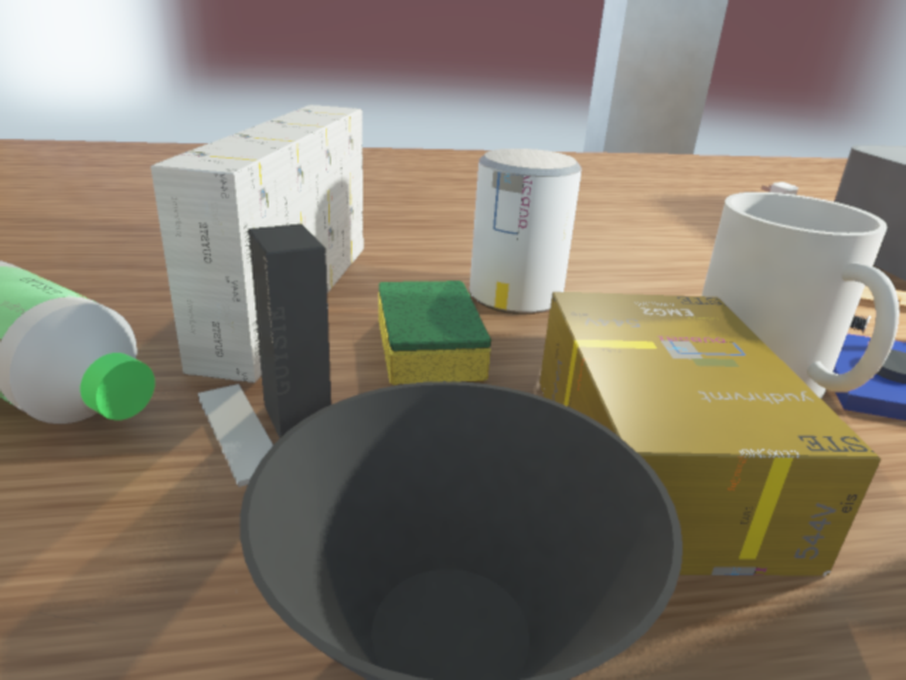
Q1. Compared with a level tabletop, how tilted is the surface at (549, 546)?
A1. approximately 60 degrees

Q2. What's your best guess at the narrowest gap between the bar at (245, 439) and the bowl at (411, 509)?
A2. approximately 8.0 cm

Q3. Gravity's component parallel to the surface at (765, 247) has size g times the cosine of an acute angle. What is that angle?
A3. approximately 0 degrees

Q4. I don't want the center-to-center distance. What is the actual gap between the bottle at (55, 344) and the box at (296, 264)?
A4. approximately 5.2 cm

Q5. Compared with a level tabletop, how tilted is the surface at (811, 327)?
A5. approximately 90 degrees

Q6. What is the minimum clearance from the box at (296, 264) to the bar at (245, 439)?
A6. approximately 0.5 cm

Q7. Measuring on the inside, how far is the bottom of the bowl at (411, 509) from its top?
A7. approximately 6.4 cm

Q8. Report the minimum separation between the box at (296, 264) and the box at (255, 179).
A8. approximately 2.6 cm

